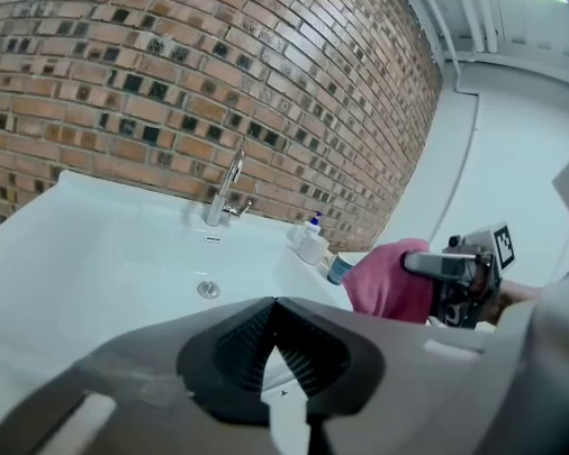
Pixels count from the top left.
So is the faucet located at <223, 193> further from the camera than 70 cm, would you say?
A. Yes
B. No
B
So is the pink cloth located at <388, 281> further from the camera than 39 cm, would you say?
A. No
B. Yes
A
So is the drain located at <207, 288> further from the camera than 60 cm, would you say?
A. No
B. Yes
A
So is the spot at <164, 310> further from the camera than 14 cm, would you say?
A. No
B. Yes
B
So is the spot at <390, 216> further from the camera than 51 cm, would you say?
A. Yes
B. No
A
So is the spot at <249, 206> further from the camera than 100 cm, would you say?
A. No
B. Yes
A
